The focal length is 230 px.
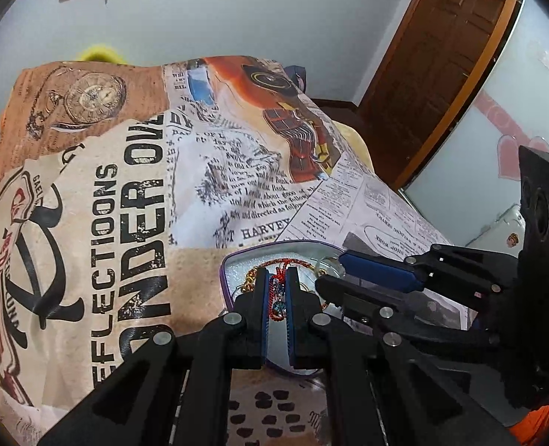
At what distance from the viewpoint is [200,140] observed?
22.2cm

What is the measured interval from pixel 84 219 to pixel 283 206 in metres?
0.19

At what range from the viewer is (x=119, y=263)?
142mm

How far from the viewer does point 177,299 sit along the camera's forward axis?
138 mm

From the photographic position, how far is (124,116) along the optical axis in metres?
0.29

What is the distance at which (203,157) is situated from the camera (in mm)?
211

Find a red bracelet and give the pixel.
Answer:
(278, 294)

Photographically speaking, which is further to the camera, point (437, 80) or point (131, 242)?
point (437, 80)

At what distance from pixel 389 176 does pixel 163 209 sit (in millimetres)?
1601

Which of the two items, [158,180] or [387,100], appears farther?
[387,100]

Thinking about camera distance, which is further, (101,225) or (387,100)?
(387,100)

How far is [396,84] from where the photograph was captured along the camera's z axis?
1432mm

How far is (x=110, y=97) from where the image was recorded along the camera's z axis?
28.6 cm

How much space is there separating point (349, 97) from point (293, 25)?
1023mm

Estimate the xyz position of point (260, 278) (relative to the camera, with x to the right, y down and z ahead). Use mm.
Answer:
(-7, 27, 110)

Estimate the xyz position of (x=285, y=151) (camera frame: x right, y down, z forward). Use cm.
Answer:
(1.3, -8.9, 27.5)

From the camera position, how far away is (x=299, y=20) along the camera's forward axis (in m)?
1.00

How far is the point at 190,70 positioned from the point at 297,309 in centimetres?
63.4
